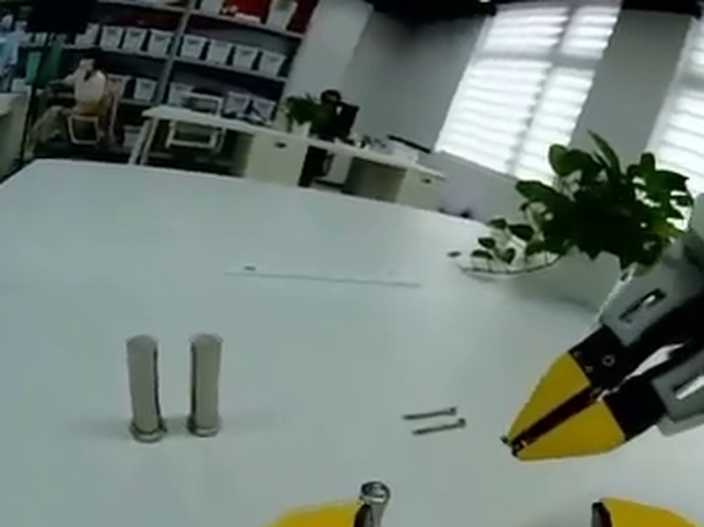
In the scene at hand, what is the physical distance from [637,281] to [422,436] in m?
0.20

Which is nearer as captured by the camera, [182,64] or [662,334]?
[662,334]

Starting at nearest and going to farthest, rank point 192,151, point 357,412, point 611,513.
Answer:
point 611,513
point 357,412
point 192,151

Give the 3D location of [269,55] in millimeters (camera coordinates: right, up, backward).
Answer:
(-1146, 2512, -4799)

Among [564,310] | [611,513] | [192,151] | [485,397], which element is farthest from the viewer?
[192,151]

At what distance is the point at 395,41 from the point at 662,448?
597.6 centimetres

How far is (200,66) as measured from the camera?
454.5 centimetres

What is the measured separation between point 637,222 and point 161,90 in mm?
5068

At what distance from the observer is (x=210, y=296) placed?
0.45 meters

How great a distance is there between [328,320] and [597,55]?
3365 millimetres

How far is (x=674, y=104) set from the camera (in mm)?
2053

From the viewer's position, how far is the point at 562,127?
115.95 inches

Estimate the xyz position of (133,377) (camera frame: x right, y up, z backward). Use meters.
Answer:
(-0.134, -0.060, -0.227)

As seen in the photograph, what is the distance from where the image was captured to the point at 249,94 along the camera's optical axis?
191.81 inches

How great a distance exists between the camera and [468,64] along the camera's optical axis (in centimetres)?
414.0

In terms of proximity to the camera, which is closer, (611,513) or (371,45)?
(611,513)

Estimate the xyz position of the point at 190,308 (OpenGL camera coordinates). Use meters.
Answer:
(-0.165, -0.039, -0.412)

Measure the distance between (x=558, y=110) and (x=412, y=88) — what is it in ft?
8.04

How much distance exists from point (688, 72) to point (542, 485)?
2964 mm

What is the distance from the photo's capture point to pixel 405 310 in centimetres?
54.1

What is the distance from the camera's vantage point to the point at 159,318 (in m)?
0.38

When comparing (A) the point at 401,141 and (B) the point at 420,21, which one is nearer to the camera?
(A) the point at 401,141

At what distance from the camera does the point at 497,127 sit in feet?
11.90
